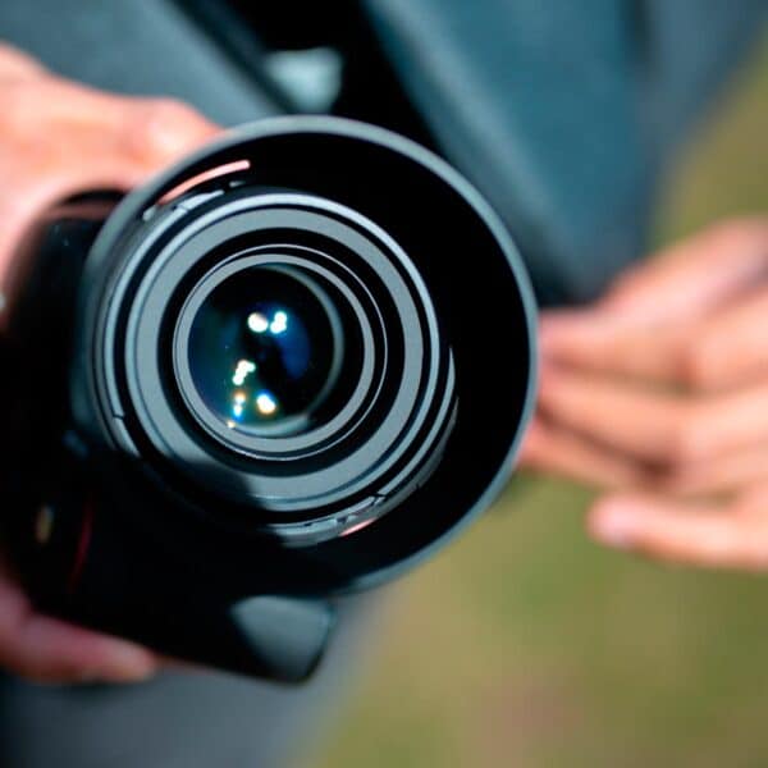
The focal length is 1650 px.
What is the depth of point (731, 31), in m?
0.53
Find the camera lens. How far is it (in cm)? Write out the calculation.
Pixel: (265, 350)
Edges: (255, 433), (277, 265)
Span in the image = sqrt((277 - 255)^2 + (433 - 265)^2) = 169 px
Actual span ≈ 3.9 cm
Distance = focal length * actual span / span in the image = 1650 * 3.9 / 169 = 38.1 cm
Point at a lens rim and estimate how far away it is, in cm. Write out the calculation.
Pixel: (274, 457)
Edges: (202, 204), (371, 513)
Span in the image = sqrt((371 - 202)^2 + (513 - 204)^2) = 352 px
Actual span ≈ 7.7 cm
Distance = focal length * actual span / span in the image = 1650 * 7.7 / 352 = 36.1 cm
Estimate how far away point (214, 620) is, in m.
0.36
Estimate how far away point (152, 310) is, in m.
0.35
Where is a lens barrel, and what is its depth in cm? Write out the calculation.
Pixel: (306, 352)
Edges: (225, 137), (387, 575)
Span in the image = sqrt((387 - 225)^2 + (575 - 137)^2) = 467 px
Actual span ≈ 10.1 cm
Distance = focal length * actual span / span in the image = 1650 * 10.1 / 467 = 35.7 cm
